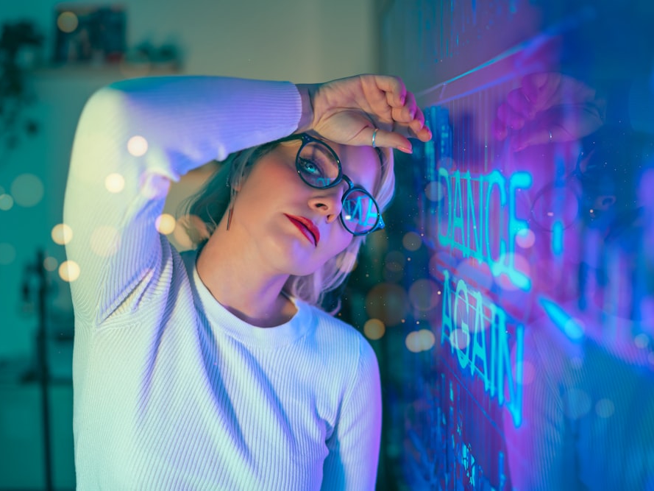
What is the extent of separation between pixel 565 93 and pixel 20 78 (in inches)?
61.9

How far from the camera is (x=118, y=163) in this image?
478mm

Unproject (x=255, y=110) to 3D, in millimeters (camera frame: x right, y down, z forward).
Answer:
(-72, -135, 531)

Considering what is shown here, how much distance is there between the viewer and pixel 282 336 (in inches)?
27.9

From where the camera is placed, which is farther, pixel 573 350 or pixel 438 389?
pixel 438 389

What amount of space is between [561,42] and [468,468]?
17.4 inches

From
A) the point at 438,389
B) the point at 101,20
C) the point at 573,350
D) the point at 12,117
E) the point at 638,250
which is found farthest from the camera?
the point at 12,117

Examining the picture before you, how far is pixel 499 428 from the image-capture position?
519mm

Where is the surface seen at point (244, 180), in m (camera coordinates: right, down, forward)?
(-0.10, -0.08, 0.66)

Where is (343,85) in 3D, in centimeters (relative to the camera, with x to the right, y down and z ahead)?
(2, -17, 58)

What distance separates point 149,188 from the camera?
1.65 ft

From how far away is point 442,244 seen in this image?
60cm

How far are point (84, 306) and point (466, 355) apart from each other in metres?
0.43

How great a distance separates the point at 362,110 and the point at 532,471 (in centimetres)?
40

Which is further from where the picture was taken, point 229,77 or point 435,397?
point 435,397

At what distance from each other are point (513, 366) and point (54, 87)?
4.38 ft

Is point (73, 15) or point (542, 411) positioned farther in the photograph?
point (73, 15)

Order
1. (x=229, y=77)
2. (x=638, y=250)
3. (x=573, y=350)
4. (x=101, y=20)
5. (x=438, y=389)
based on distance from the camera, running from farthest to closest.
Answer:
(x=101, y=20) > (x=438, y=389) > (x=229, y=77) > (x=573, y=350) > (x=638, y=250)

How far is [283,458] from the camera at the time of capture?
26.4 inches

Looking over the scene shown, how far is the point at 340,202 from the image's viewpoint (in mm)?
625

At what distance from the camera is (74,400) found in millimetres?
678

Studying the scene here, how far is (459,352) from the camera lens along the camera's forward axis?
0.59 metres

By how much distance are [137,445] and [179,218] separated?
0.31 m
